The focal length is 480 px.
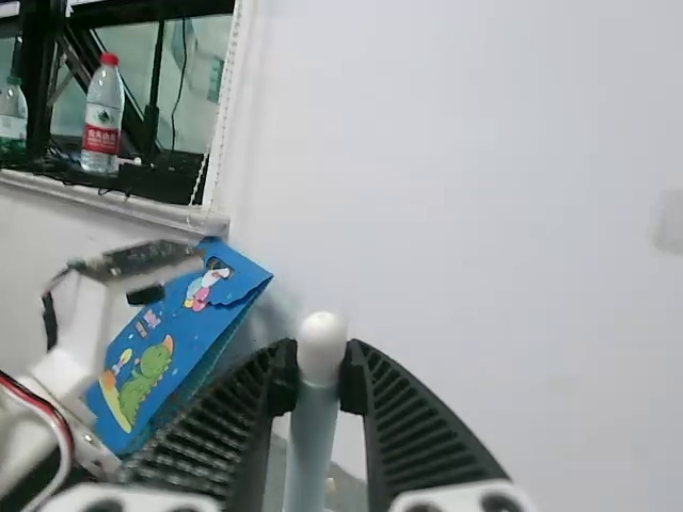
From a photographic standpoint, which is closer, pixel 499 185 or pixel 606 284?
pixel 606 284

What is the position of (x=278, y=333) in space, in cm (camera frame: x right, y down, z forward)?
(-10.4, 10.7, 66.7)

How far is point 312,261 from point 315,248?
0.063 ft

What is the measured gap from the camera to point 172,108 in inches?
39.06

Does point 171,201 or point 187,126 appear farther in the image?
point 187,126

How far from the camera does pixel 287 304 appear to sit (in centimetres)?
66.1

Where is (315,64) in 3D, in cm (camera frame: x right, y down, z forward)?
(-5.1, -26.2, 65.9)

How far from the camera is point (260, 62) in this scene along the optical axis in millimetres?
708

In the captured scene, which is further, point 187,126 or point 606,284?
point 187,126

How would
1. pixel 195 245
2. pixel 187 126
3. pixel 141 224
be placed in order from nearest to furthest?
pixel 195 245 < pixel 141 224 < pixel 187 126

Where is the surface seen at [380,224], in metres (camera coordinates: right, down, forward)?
(0.034, -0.040, 0.593)

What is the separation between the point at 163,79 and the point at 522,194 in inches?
32.38

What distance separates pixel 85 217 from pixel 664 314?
0.934 meters

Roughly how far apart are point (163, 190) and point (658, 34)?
27.87 inches

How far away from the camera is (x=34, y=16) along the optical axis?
132.7 centimetres

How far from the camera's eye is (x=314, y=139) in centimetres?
65.3

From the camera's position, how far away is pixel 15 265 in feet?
3.479

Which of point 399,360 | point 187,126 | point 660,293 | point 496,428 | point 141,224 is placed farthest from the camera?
point 187,126

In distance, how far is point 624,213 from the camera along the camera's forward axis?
45.8 cm

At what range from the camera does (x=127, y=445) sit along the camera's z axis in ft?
1.766

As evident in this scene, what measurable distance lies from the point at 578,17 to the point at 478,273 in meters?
0.281

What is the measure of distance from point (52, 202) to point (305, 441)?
1.058 meters

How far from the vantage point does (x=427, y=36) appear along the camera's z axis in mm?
576
